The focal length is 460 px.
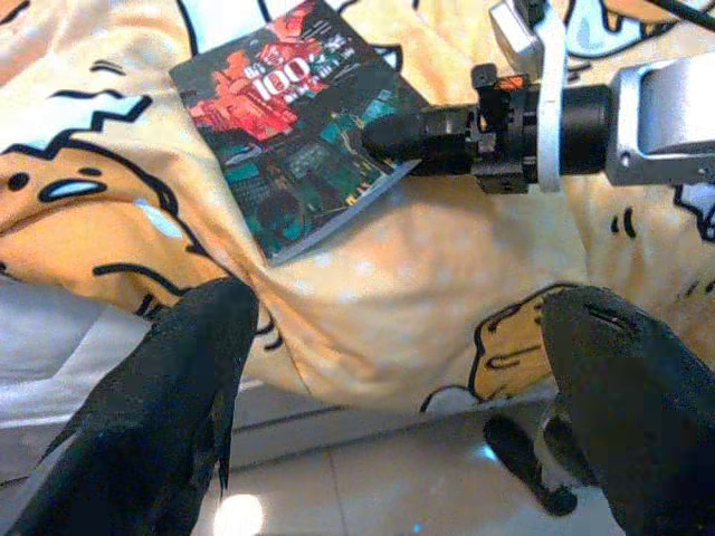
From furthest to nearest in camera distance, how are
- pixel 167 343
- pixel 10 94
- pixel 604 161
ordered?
pixel 10 94 → pixel 604 161 → pixel 167 343

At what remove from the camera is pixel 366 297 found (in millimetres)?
306

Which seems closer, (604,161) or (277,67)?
(604,161)

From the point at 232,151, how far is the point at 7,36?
213 mm

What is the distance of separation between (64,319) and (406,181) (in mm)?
258

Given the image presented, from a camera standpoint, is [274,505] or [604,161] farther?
[274,505]

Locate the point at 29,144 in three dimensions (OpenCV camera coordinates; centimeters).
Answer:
(-19.1, -7.0, 25.6)

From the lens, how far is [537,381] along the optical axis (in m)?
0.430

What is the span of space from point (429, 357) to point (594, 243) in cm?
15.9

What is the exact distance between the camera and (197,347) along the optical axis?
7.1 centimetres

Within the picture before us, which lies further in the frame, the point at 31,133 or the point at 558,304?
the point at 31,133

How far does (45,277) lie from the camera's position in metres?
0.254

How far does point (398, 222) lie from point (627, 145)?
144 mm

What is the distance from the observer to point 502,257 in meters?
0.327

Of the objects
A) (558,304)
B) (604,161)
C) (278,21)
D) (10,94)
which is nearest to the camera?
(558,304)

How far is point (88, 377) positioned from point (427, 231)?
277 millimetres

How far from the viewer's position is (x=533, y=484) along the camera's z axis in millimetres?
780

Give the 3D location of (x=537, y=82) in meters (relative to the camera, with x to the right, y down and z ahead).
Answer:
(0.096, -0.102, 0.250)

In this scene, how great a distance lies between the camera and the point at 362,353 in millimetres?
322

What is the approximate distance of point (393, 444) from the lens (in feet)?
2.690

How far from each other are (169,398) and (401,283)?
0.254 metres

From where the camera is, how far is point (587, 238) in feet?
1.159

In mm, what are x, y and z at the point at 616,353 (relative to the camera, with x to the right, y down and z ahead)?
(41, 14, 74)
